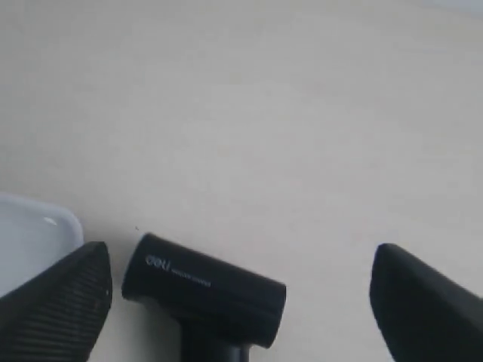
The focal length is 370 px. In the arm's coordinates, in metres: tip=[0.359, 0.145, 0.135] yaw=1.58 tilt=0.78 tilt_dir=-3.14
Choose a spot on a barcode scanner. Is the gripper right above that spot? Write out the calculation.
Barcode scanner: at (227, 307)
Going straight down, the gripper lands at: (237, 299)
Error right in the picture ≈ -0.006 m
Error up in the picture ≈ -0.004 m
Picture right, in the arm's axes = (cos(yaw), sin(yaw)) = (cos(1.58), sin(1.58)) = (-0.009, 1.000)
Picture up, in the arm's axes = (-sin(yaw), cos(yaw)) = (-1.000, -0.009)
Move = error right × picture right + error up × picture up = -0.006 × (-0.009, 1.000) + (-0.004) × (-1.000, -0.009) = (0.004, -0.006) m
Target = tip + move = (0.359, 0.145) + (0.004, -0.006) = (0.363, 0.139) m
Length of the move = √(0.004² + (-0.006)²) = 0.007 m
Lined up (within 0.02 m)? 0.007 < 0.02, so yes
